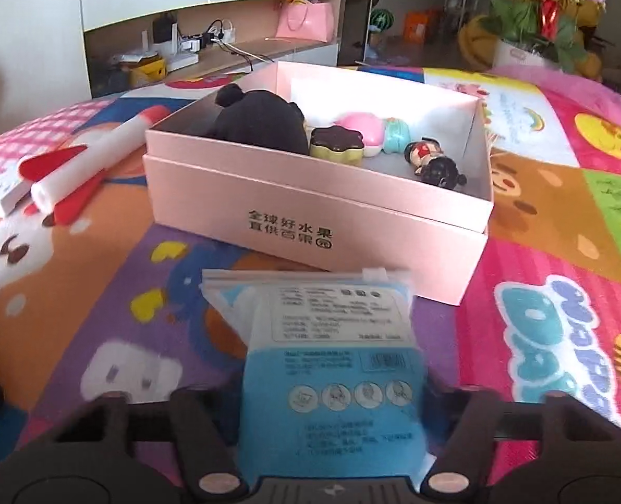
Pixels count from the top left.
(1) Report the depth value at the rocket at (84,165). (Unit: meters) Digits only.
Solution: 0.270
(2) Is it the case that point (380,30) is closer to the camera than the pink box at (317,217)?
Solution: No.
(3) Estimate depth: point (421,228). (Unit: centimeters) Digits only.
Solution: 18.1
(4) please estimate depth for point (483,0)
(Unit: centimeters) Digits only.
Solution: 415.8
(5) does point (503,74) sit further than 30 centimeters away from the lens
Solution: Yes.
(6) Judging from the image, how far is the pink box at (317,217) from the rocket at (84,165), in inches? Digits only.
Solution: 8.2
